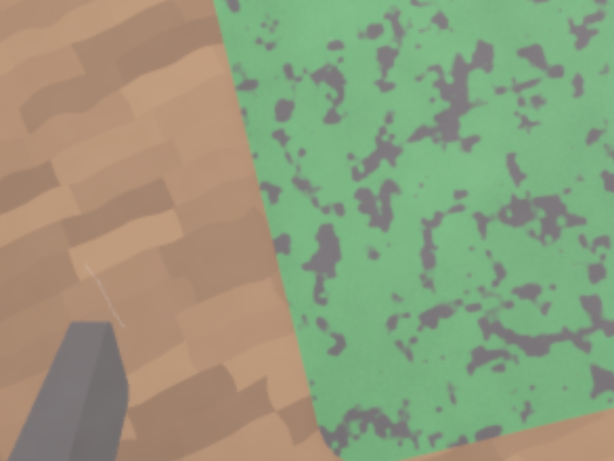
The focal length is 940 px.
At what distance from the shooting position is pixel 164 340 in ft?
0.816

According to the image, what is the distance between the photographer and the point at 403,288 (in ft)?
0.793

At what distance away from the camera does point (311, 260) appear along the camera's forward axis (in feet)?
0.803

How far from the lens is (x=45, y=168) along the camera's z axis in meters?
0.254

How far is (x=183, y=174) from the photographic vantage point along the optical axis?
0.250 m

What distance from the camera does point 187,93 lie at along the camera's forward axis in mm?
251

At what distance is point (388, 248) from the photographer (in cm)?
24.2

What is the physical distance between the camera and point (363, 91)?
0.803 feet
